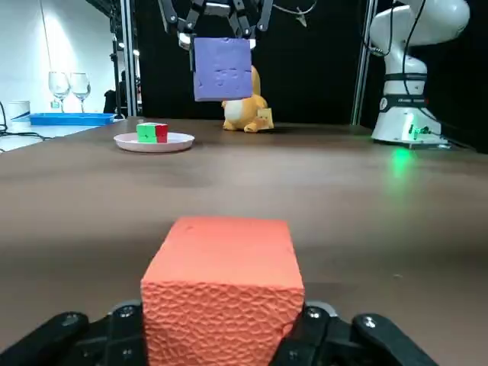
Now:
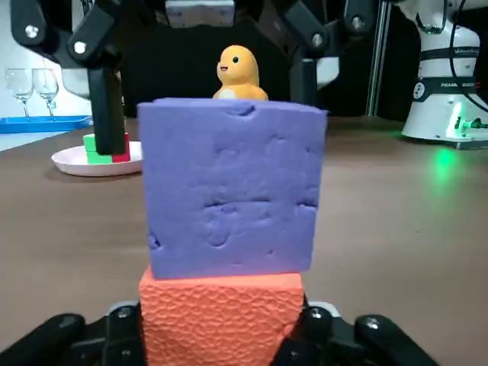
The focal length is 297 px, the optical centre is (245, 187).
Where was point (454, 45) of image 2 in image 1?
[407, 70]
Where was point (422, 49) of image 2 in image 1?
[386, 73]
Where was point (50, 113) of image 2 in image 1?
[82, 111]
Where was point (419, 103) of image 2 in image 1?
[383, 113]
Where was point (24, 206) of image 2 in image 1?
[113, 164]
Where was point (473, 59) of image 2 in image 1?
[422, 82]
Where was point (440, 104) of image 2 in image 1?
[398, 115]
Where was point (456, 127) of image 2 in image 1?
[410, 132]
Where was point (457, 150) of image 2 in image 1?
[409, 150]
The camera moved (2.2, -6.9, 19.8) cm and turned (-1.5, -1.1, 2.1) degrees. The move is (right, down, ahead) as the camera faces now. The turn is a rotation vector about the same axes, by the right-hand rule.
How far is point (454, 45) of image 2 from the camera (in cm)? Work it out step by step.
In image 1: (407, 70)
Lens distortion: small
With the camera's turn undone = (407, 70) rotated by (1.5, 1.1, -2.1) degrees = (412, 53)
Disparity in x = 412 - 454 = -42 px
Pixels from centre = 412 - 245 = 167 px
Depth = (focal length * move right - pixels from centre * move ahead) / disparity = (297 * 2.2 - 167 * 19.8) / (-42) = (653.4 - 3306.6) / (-42) = -2653.2 / (-42) = 63.2 cm
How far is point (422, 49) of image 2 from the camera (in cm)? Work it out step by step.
In image 1: (386, 73)
Lens distortion: small
With the camera's turn undone = (386, 73) rotated by (1.5, 1.1, -2.1) degrees = (390, 58)
Disparity in x = 390 - 422 = -32 px
Pixels from centre = 390 - 245 = 145 px
Depth = (focal length * move right - pixels from centre * move ahead) / disparity = (297 * 2.2 - 145 * 19.8) / (-32) = (653.4 - 2871) / (-32) = -2217.6 / (-32) = 69.3 cm
